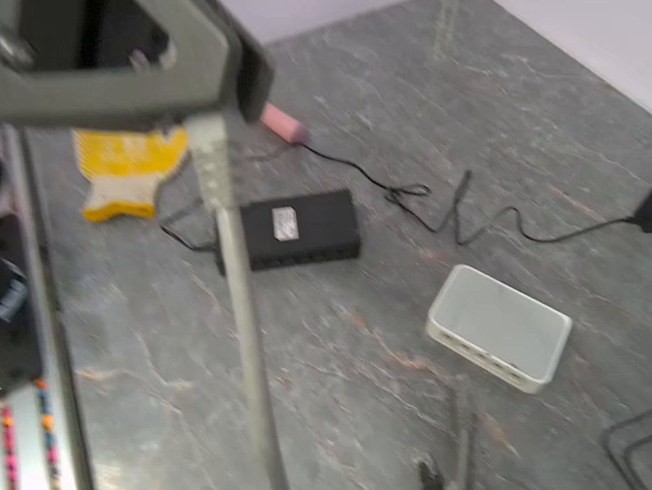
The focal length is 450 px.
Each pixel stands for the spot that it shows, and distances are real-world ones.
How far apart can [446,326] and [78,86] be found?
1.078ft

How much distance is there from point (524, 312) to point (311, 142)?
30.2cm

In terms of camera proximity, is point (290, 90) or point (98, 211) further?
point (290, 90)

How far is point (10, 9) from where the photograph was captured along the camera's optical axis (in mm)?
116

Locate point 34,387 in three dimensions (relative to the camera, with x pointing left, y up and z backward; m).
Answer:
(0.253, -0.116, -0.377)

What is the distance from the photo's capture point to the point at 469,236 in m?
0.465

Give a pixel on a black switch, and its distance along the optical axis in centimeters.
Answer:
[295, 228], 44.0 centimeters

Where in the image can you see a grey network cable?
(253,356)

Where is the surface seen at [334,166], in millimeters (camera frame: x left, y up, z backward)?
(-10, 84, -526)

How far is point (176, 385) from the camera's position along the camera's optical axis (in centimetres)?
37.5

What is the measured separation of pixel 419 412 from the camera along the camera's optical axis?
36.1cm

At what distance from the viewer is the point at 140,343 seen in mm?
399

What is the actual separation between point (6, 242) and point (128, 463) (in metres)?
0.268

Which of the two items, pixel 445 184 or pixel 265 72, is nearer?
pixel 265 72

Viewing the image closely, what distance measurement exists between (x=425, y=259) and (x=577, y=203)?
0.603 ft

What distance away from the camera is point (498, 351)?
1.202 feet

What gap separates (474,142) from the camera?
1.796 ft

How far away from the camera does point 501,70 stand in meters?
0.630

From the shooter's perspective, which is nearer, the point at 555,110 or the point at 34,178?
the point at 34,178
